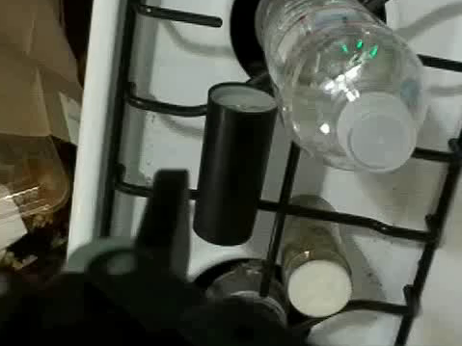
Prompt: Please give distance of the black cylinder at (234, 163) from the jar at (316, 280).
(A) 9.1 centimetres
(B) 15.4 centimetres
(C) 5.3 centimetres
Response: A

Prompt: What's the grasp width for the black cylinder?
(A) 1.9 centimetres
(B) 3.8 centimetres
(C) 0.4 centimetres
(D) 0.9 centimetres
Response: B

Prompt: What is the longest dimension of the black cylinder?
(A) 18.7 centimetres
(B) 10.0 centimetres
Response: B

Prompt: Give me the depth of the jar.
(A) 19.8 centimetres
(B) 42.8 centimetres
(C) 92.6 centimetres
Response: B

